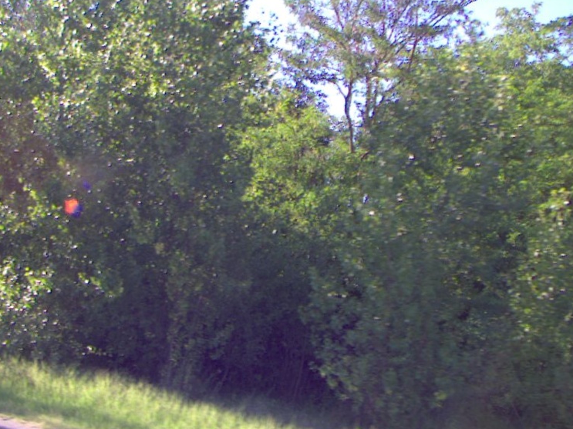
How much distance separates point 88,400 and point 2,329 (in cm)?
228

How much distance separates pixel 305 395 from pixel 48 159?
8132mm

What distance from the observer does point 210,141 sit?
1004 centimetres

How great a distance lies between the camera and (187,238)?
10.8 meters

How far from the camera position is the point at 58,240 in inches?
406

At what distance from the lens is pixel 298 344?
13743 mm

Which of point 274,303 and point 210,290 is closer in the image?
point 210,290

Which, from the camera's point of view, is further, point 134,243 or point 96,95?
point 134,243

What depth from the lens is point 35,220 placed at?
9.63 m

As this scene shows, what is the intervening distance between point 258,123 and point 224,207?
1.89 m

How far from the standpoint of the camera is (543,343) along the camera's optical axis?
32.1 feet

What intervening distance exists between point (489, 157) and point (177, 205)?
13.9 ft

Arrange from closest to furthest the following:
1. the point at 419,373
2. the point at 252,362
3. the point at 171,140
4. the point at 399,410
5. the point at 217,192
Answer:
the point at 419,373
the point at 399,410
the point at 171,140
the point at 217,192
the point at 252,362

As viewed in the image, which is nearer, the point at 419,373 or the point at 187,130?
the point at 419,373

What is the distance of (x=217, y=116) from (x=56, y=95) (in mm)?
2479

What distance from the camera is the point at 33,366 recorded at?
9306 mm

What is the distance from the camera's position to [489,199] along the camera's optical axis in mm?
9424

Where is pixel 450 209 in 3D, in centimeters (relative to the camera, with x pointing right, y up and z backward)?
(216, 4, -1065)

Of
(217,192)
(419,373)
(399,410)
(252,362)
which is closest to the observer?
(419,373)

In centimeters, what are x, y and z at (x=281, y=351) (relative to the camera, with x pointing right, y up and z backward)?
(-12, -288, -1651)

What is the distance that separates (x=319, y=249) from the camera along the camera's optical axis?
13.5m

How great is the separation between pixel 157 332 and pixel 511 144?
5420 mm

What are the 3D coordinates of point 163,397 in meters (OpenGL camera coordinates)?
(-1.60, -2.30, -9.66)
